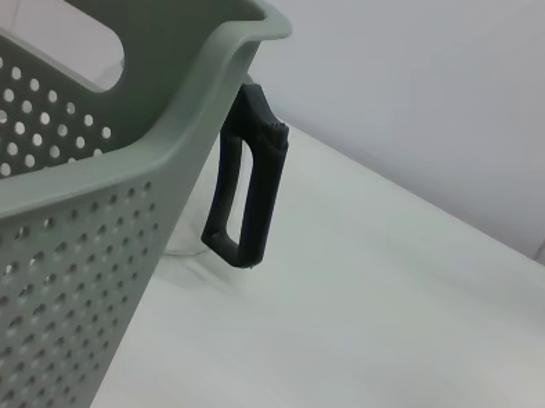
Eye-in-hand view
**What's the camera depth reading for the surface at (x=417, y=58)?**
86.7 cm

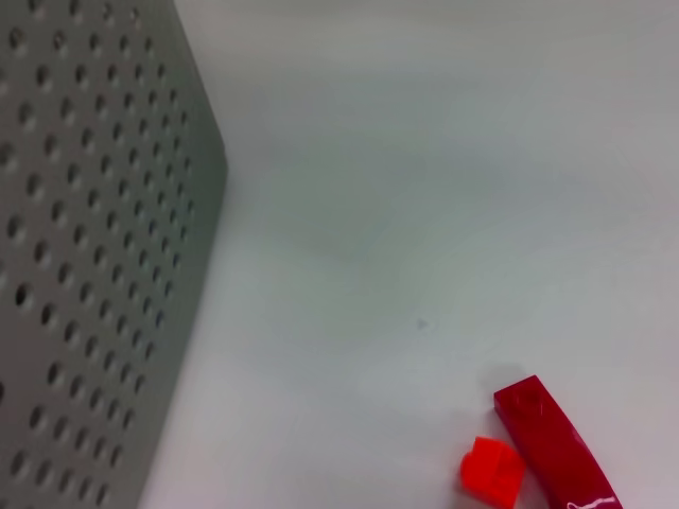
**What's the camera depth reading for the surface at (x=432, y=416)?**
21.2 cm

